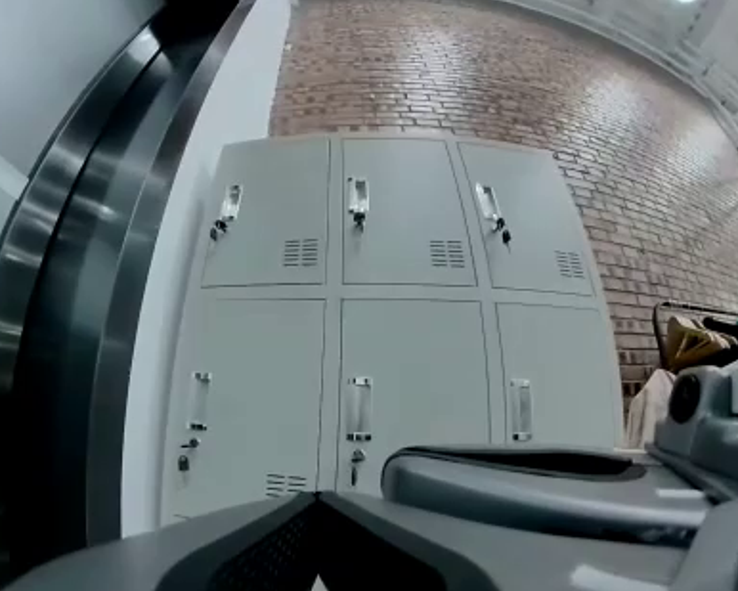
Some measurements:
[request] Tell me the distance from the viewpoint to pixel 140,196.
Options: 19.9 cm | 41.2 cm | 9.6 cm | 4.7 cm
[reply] 41.2 cm
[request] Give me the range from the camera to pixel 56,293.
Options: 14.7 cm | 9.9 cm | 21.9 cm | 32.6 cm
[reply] 32.6 cm
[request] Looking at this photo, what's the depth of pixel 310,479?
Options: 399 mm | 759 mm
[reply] 399 mm
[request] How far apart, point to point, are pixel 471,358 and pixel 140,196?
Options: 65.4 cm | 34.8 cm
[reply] 65.4 cm
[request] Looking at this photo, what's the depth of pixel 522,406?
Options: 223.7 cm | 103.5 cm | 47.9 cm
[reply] 47.9 cm
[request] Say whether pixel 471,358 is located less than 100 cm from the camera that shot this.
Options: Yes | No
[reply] Yes
